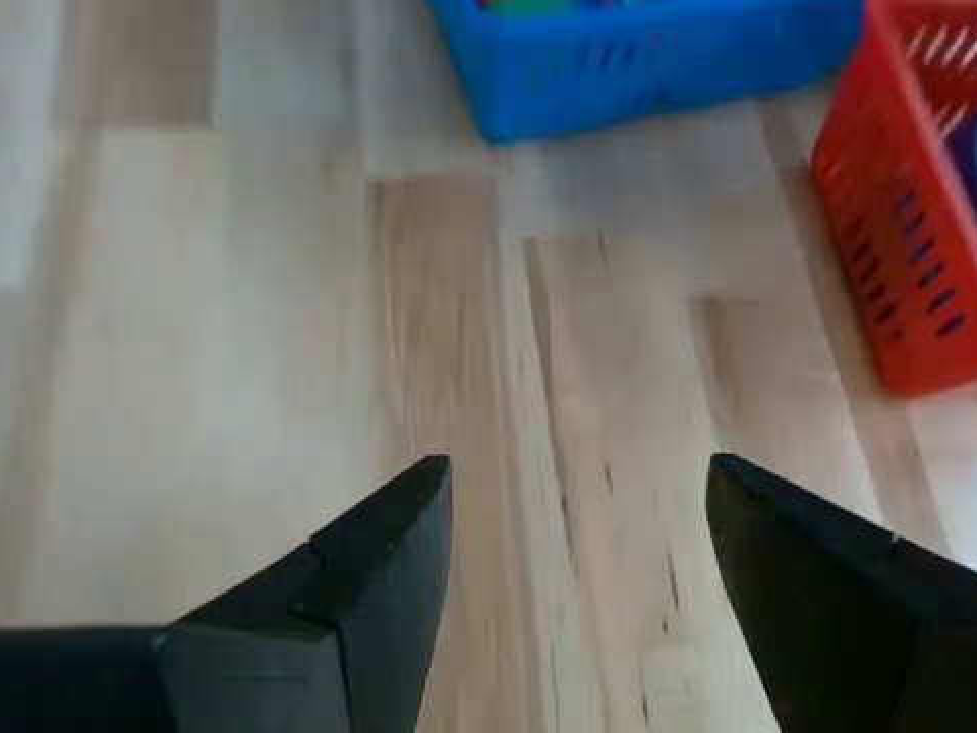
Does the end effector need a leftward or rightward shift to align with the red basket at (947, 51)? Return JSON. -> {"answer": "right"}
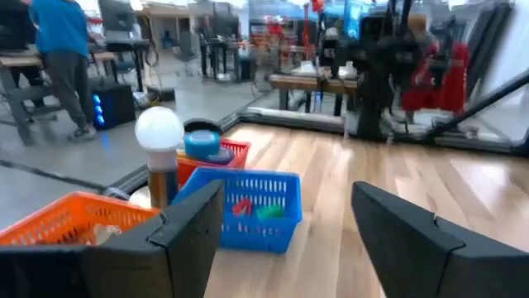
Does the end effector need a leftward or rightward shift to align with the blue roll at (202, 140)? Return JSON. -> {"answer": "left"}
